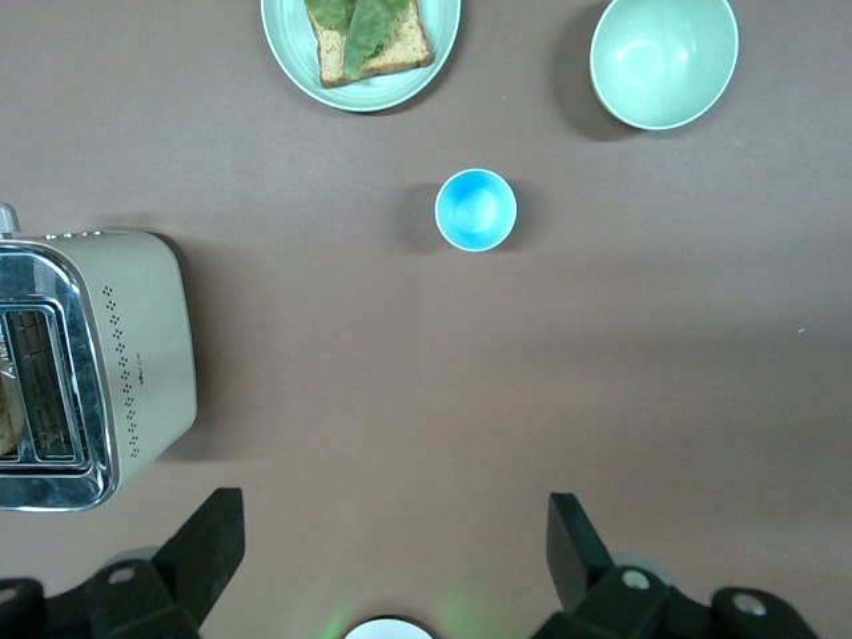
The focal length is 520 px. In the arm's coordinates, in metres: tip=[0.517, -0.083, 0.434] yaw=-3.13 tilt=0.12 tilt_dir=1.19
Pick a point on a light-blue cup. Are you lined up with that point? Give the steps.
Light-blue cup: pixel (474, 205)
Spot straight below the gripper: (438, 304)
Gap right in the picture ≈ 0.041 m
Gap up in the picture ≈ 0.111 m
Picture right, in the arm's axes = (cos(yaw), sin(yaw)) = (cos(-3.13), sin(-3.13)) = (-1.000, -0.012)
Picture up, in the arm's axes = (-sin(yaw), cos(yaw)) = (0.012, -1.000)
Move = gap right × picture right + gap up × picture up = 0.041 × (-1.000, -0.012) + 0.111 × (0.012, -1.000) = (-0.040, -0.111) m
New position = tip + move = (0.517, -0.083) + (-0.040, -0.111) = (0.477, -0.194) m
Distance to move = √((-0.040)² + (-0.111)²) = 0.118 m
Lined up (within 0.02 m)? 0.118 ≥ 0.02, so no
